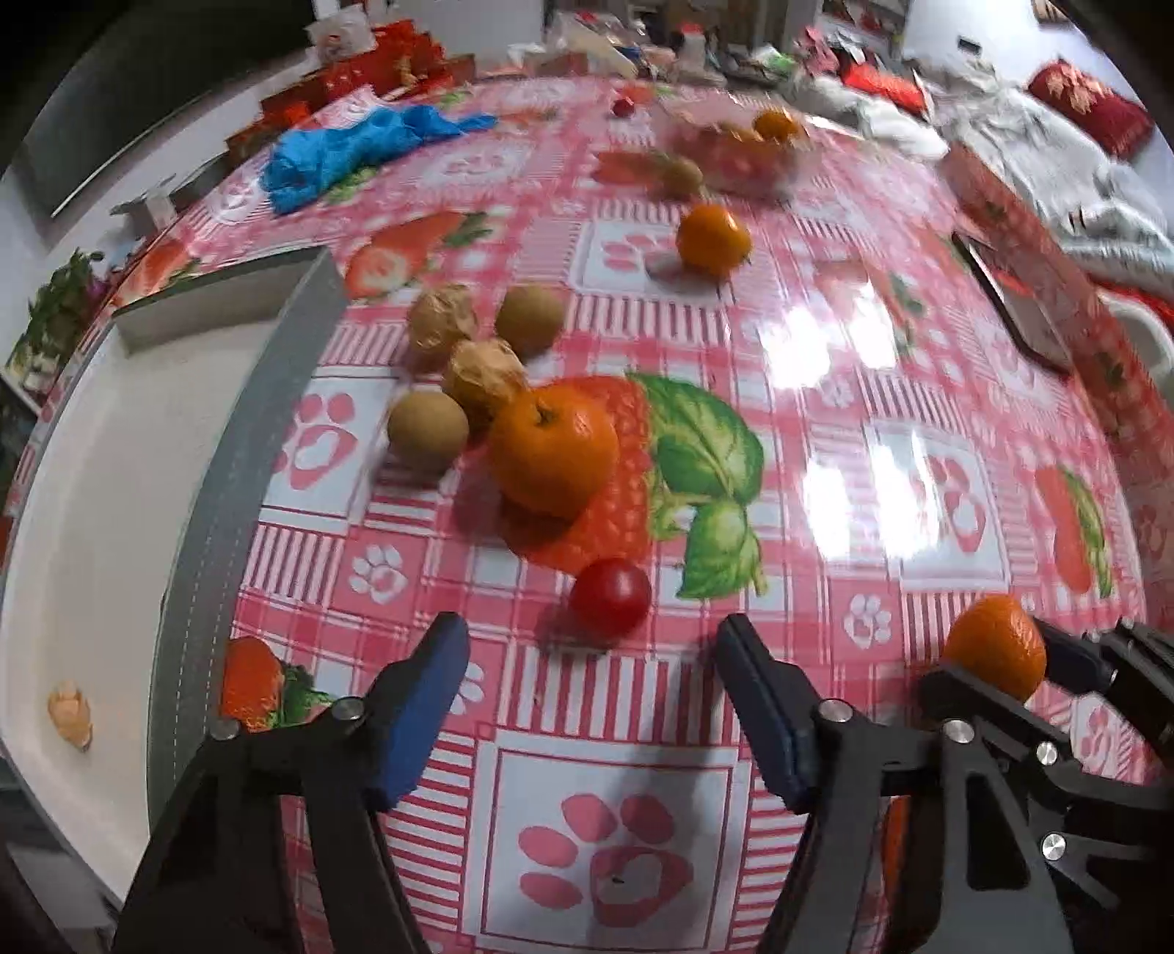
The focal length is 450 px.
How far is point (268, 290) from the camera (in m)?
0.165
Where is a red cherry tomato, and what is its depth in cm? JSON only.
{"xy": [611, 596], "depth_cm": 11.0}
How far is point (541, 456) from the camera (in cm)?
11.5
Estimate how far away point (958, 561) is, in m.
0.130
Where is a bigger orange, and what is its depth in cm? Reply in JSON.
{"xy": [555, 448], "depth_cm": 11.5}
